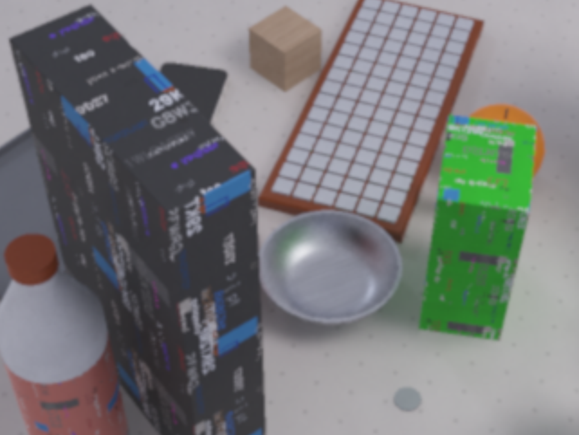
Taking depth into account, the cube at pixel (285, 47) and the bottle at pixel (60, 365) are 45.4 cm apart.
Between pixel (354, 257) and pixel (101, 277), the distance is 25.9 cm.
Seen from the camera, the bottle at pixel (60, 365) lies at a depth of 72.6 cm.
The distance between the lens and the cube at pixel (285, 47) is 108.0 cm.
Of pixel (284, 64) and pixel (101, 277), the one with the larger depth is pixel (284, 64).
